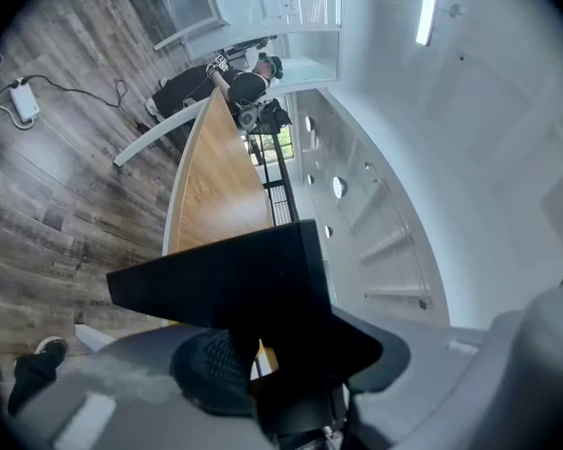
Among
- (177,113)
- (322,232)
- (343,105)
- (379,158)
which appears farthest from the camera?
(322,232)

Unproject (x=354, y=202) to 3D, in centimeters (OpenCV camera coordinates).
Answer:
(275.9, -86.6, 540.6)

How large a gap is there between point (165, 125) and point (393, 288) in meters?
5.848

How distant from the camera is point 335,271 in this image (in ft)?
20.158

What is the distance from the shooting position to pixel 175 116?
0.631 metres

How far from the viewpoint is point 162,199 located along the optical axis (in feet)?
3.561

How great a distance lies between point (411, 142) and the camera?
1527 millimetres

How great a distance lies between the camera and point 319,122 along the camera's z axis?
4.906m

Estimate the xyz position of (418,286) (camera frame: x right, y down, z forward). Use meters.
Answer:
(3.353, 1.514, 2.796)

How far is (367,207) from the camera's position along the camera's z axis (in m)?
4.586

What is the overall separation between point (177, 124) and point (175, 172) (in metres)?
0.809

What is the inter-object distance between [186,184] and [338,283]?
22.144 feet

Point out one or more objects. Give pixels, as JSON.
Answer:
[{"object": "telephone", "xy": [223, 276]}]

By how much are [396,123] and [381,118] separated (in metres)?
0.243

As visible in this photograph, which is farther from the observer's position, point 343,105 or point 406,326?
point 406,326

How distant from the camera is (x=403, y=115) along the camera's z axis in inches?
69.91

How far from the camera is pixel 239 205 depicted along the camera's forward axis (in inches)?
24.49

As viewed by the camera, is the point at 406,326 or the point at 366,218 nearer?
the point at 406,326
